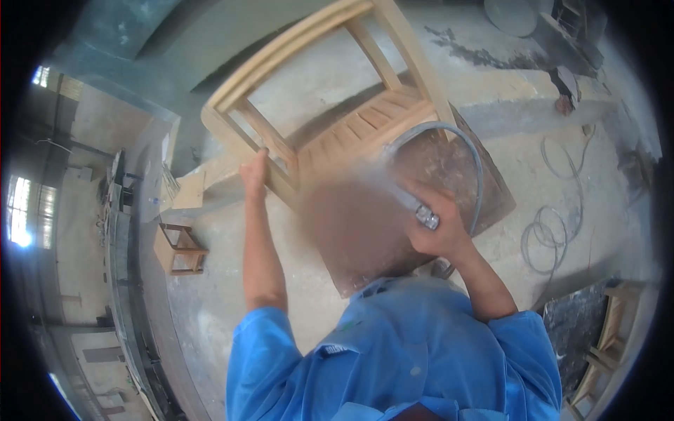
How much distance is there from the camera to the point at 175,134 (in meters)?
1.867

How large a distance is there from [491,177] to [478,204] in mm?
418

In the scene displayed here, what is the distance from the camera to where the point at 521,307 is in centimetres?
95.7

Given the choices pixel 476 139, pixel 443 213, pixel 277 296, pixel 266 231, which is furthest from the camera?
pixel 476 139

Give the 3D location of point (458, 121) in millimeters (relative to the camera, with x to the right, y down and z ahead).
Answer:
(457, -347, 687)

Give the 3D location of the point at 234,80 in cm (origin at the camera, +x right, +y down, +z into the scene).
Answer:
(-21.0, -26.3, 33.4)

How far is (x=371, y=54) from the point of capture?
0.579 meters

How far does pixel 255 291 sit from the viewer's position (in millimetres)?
332

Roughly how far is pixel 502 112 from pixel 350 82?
4.603ft

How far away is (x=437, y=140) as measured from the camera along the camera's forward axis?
70.9 cm

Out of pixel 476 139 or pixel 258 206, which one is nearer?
pixel 258 206

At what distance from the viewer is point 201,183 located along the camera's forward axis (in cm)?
136.5

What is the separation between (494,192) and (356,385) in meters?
0.722

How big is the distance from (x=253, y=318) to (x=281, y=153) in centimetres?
58.2

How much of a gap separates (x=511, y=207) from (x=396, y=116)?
1.714 ft

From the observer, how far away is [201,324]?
6.849ft

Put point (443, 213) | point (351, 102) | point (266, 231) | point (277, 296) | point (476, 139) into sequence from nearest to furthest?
1. point (443, 213)
2. point (277, 296)
3. point (266, 231)
4. point (476, 139)
5. point (351, 102)

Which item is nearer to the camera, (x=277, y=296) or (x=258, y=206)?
(x=277, y=296)

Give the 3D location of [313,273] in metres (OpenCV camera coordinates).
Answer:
(-0.186, 0.434, 1.473)

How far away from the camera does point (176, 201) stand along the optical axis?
1.533 m

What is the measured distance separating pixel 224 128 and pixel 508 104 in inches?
51.91

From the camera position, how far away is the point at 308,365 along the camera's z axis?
23.1cm
